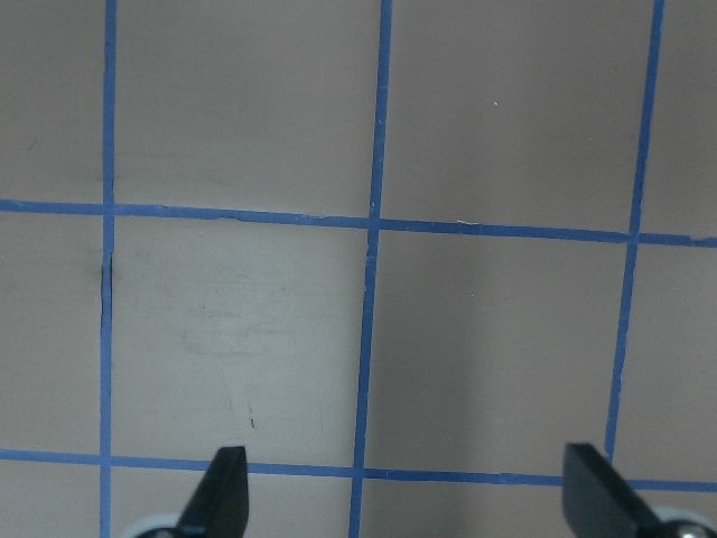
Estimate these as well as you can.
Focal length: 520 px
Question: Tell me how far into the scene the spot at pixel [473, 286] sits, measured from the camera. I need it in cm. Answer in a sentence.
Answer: From the viewpoint of this photo, the spot at pixel [473, 286] is 48.2 centimeters away.

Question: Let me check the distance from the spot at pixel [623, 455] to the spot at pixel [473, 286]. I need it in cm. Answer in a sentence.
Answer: The distance separating the spot at pixel [623, 455] and the spot at pixel [473, 286] is roughly 22.3 centimeters.

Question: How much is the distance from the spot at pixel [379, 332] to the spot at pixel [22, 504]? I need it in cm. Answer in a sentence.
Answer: The straight-line distance between the spot at pixel [379, 332] and the spot at pixel [22, 504] is 38.2 centimeters.

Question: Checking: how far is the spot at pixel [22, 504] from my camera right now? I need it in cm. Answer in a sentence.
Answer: The z-distance from the camera to the spot at pixel [22, 504] is 49.5 centimeters.

